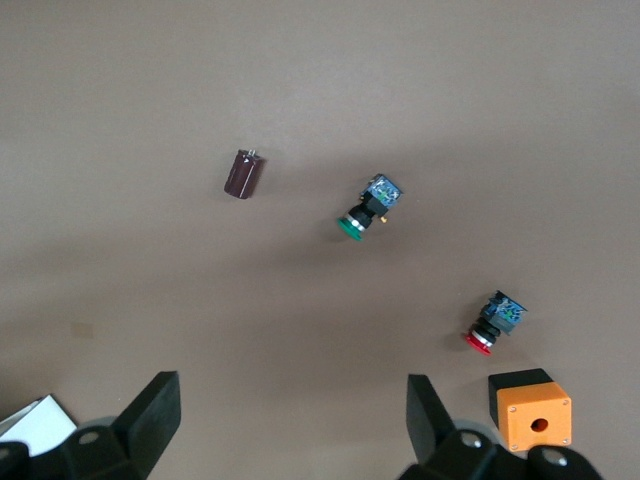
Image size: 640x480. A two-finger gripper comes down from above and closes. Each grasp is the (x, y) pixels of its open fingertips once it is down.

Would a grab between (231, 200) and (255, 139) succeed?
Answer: Yes

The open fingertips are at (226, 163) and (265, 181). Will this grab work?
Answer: Yes

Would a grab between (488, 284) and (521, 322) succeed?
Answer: Yes

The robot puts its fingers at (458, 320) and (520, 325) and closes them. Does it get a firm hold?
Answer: Yes

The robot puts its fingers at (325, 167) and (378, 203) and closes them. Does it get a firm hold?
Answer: No

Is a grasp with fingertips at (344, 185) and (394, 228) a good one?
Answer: Yes

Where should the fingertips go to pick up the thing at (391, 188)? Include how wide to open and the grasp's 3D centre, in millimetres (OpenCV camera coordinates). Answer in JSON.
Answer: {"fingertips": [[350, 190], [389, 223]], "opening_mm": 62, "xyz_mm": [57, -41, 466]}

